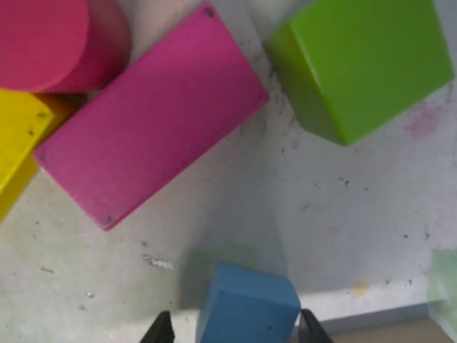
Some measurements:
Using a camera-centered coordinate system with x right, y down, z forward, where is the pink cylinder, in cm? (-3.9, -2.7, 5.1)
